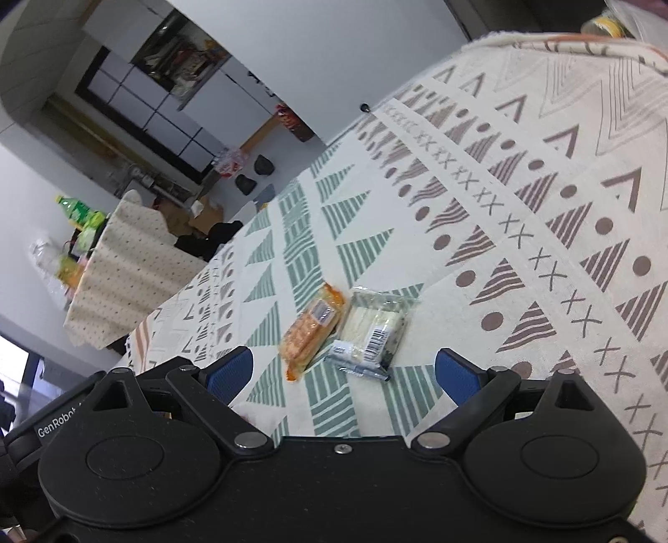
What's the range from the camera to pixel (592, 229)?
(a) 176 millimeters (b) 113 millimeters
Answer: (a)
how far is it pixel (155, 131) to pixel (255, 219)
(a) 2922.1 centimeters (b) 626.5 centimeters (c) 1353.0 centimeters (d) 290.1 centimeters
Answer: (d)
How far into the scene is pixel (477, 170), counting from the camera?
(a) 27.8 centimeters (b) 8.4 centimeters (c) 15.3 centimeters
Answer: (a)
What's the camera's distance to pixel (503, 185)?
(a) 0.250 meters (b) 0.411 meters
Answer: (a)
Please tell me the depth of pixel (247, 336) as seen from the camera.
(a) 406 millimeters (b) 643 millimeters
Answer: (a)
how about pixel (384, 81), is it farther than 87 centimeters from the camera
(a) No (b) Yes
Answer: (b)
